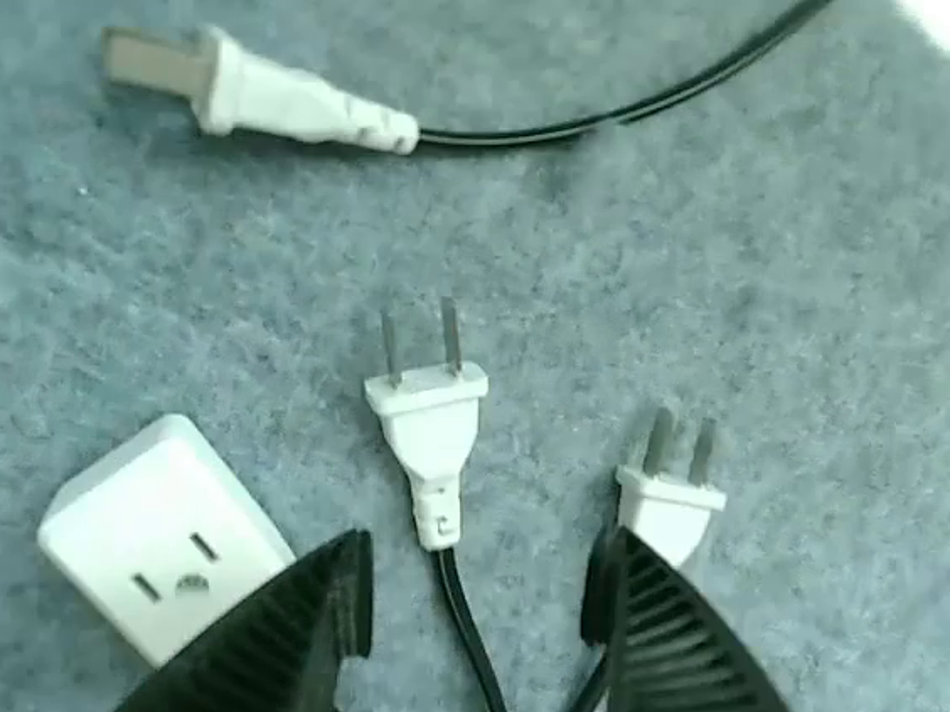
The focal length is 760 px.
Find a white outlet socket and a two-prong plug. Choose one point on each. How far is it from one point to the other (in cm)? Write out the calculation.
White outlet socket: pixel (154, 531), depth: about 13.0 cm
Two-prong plug: pixel (423, 404), depth: about 15.1 cm
Offset across the image: about 5.0 cm
Depth offset = 15.1 - 13.0 = 2.1 cm
Distance = sqrt(offset across the image^2 + depth offset^2) = sqrt(5.0^2 + 2.1^2) = 5.4 cm
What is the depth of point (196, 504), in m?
0.13
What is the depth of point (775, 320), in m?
0.18
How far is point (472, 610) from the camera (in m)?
0.18
